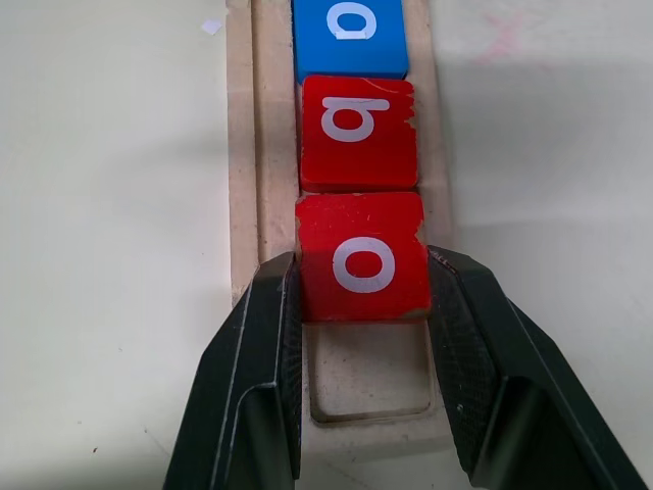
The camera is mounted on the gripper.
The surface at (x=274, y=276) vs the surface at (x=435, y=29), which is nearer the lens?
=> surface at (x=274, y=276)
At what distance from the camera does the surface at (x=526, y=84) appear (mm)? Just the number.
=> 149
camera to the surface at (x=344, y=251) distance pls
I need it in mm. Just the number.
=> 96
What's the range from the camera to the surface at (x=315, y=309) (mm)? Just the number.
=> 93
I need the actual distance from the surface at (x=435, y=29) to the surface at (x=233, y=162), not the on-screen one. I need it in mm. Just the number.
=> 89
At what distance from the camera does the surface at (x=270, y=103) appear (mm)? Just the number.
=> 123
